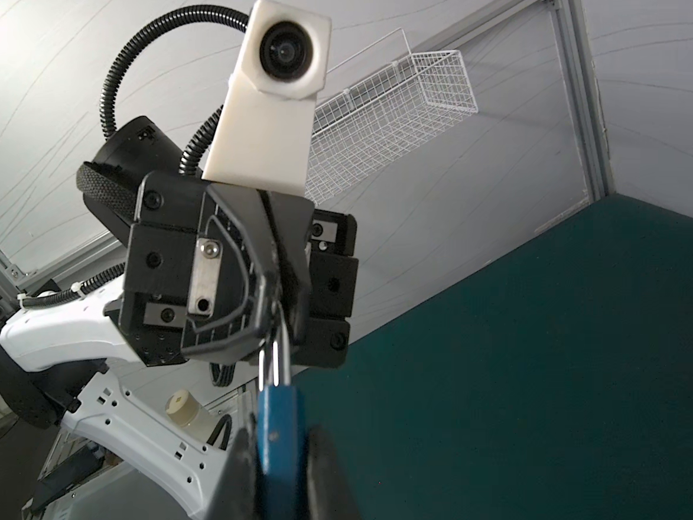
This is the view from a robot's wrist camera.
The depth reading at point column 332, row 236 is 7.8 inches.
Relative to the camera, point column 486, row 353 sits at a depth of 26.6 inches.
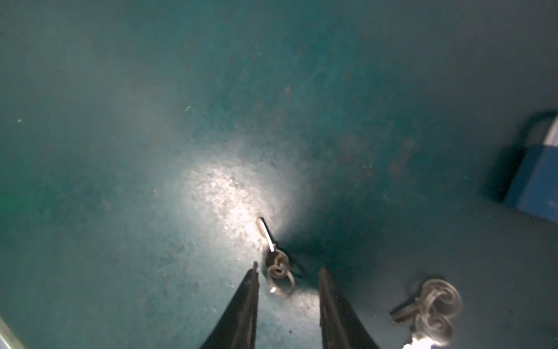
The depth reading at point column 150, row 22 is 4.1 inches.
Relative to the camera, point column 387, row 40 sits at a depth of 3.4 inches.
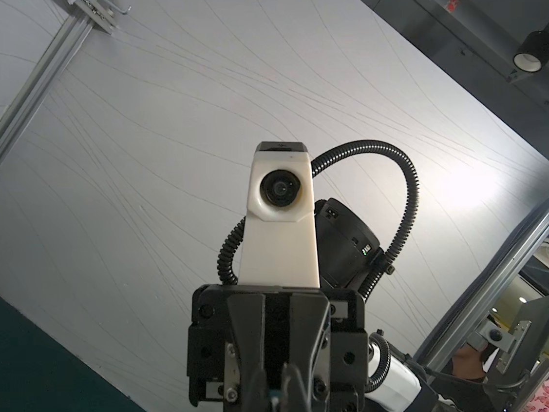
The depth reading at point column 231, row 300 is 6.9 inches.
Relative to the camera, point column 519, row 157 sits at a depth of 28.5 inches.
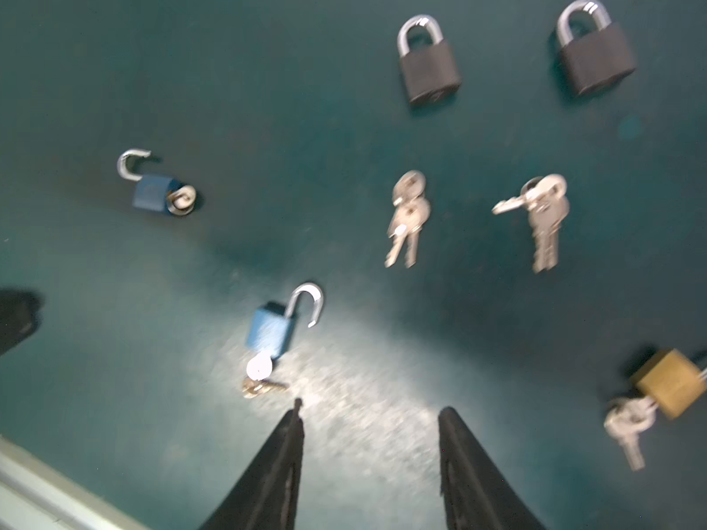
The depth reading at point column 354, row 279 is 7.6 inches.
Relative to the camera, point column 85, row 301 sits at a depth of 9.3 inches.
